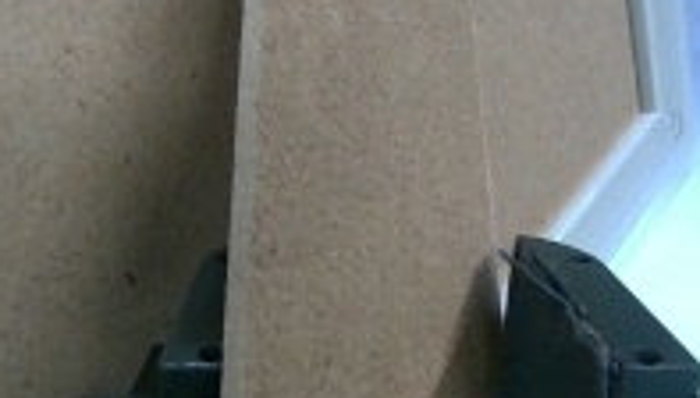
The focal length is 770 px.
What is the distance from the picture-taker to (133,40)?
0.447 ft

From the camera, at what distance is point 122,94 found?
13.4cm

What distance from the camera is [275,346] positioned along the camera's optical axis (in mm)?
74

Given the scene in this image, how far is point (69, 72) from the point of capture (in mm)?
128

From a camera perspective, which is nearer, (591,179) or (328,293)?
(328,293)

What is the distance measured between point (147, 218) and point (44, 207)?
0.060ft

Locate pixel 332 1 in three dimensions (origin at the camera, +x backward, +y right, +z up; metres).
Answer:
(-0.101, -0.002, 0.025)

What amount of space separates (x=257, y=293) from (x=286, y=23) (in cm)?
3.7

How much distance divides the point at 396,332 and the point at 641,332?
25 mm

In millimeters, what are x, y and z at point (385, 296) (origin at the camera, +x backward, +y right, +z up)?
(-84, 4, -11)

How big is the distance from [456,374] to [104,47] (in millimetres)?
84

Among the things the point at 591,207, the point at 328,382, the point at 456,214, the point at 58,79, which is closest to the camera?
the point at 328,382

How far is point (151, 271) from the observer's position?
0.446 feet

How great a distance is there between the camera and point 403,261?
0.087 m

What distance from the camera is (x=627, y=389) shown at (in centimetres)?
7.0

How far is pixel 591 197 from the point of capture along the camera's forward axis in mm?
214

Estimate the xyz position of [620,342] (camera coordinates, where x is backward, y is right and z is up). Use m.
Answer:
(-0.074, 0.026, -0.014)

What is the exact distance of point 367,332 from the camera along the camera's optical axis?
81mm

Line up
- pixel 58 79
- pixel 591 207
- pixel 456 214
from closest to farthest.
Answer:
pixel 456 214
pixel 58 79
pixel 591 207

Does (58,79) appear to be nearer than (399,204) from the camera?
No

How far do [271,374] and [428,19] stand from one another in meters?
0.059

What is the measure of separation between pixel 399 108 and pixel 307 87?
13 millimetres
